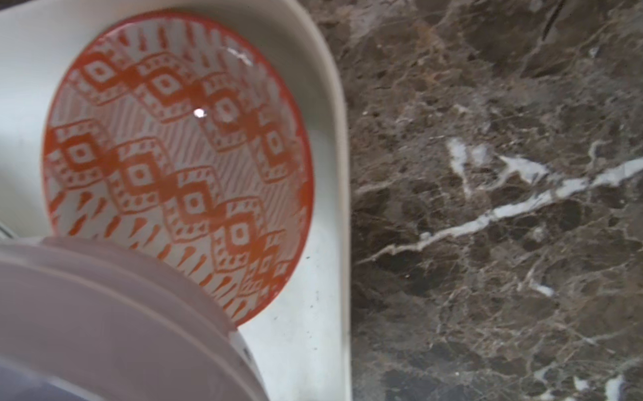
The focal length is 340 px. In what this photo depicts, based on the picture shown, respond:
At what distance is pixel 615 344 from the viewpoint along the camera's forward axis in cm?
17.6

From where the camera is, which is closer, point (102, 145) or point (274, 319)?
point (102, 145)

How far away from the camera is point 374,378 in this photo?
18.7 centimetres

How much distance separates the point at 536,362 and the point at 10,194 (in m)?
0.325

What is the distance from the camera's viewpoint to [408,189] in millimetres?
178

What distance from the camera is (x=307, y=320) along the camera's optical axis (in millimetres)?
184

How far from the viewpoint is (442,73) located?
6.80 inches

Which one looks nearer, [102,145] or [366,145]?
[102,145]

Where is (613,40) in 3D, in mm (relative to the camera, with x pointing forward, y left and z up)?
(167, -119, 61)

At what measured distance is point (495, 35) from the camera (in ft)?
0.558

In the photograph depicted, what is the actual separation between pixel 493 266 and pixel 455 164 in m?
0.051

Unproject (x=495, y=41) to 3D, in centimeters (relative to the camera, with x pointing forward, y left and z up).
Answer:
(17.0, -7.5, 6.5)

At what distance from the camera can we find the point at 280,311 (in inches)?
7.28

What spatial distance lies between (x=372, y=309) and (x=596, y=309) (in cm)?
10.2

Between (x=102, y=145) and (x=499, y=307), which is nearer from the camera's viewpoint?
(x=102, y=145)

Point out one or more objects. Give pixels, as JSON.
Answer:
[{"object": "off-white plastic bin", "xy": [331, 93]}, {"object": "tilted lavender bowl", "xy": [25, 352]}, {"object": "red-orange patterned bowl", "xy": [175, 167]}]

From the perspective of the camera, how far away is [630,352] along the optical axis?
0.577ft

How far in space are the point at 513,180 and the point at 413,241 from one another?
0.051 meters
